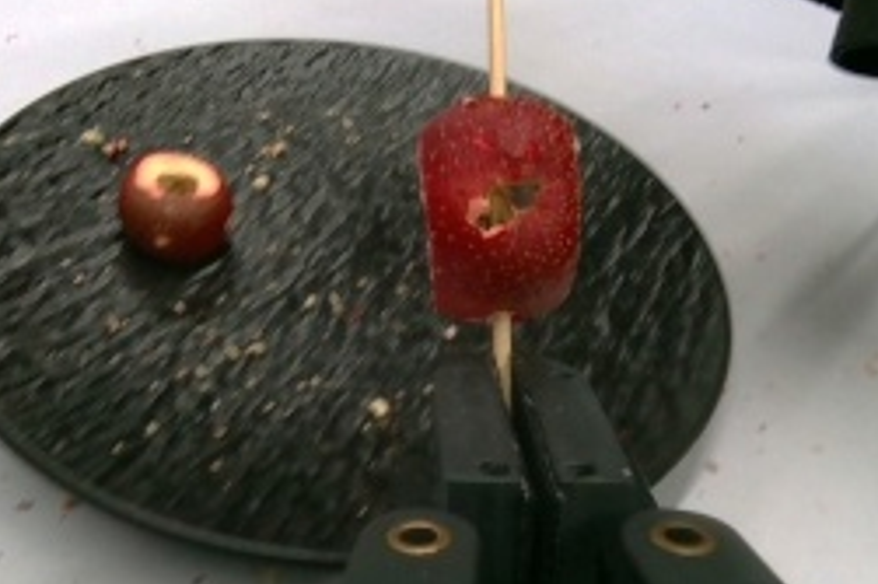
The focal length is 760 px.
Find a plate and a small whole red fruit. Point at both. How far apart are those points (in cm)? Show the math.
Plate: at (208, 428), depth ≈ 16.5 cm
Small whole red fruit: at (173, 204), depth ≈ 19.4 cm
Offset in the image plane ≈ 5.8 cm
Depth offset = 19.4 - 16.5 = 2.9 cm
Distance = √(offset in the image plane² + depth offset²) = √(5.8² + 2.9²) = 6.5 cm
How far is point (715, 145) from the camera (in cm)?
31.6
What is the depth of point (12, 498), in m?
0.162
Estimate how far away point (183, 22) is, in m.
0.316
